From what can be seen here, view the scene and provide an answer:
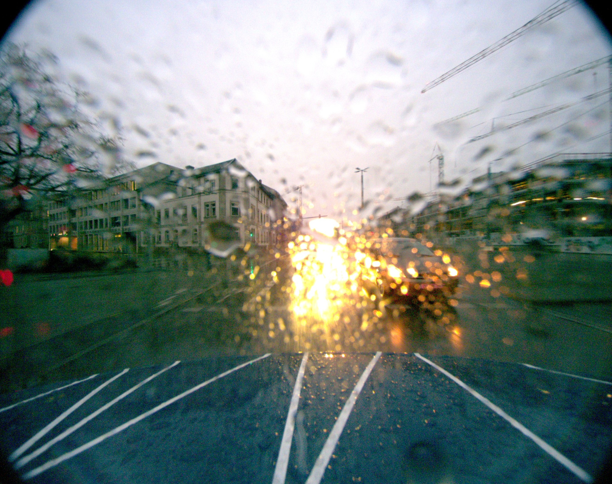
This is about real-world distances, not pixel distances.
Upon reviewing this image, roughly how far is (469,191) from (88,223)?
340 ft

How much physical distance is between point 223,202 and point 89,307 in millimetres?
26958

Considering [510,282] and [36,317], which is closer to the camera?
[36,317]

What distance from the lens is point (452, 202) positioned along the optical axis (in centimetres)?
7195

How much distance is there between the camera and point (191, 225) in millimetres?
34824

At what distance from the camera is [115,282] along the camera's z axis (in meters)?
9.37

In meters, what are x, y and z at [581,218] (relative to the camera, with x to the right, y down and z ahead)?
(50.73, -4.74, 39.68)

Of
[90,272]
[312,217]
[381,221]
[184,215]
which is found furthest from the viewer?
[184,215]

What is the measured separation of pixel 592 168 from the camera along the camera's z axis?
42.0 metres

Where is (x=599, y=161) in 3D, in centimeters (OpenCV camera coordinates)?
(5272, -1490, 3874)

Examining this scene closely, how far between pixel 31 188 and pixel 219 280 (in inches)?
1031

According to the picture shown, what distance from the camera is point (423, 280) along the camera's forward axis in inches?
221

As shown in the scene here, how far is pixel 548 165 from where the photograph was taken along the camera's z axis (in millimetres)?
41166

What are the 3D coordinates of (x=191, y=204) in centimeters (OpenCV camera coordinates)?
(-1870, -649, 3468)

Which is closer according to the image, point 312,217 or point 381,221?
point 381,221

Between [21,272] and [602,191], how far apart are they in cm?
7688

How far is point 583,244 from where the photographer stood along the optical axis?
27217mm

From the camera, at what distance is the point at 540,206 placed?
41953 millimetres

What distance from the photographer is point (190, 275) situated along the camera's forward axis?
11.2 metres

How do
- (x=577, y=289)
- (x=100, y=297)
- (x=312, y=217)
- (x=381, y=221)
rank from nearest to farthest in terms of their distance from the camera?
(x=577, y=289) → (x=100, y=297) → (x=381, y=221) → (x=312, y=217)

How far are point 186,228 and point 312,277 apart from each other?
31.2 m

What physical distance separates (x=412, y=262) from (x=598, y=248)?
37823mm

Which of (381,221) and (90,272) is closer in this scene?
(90,272)
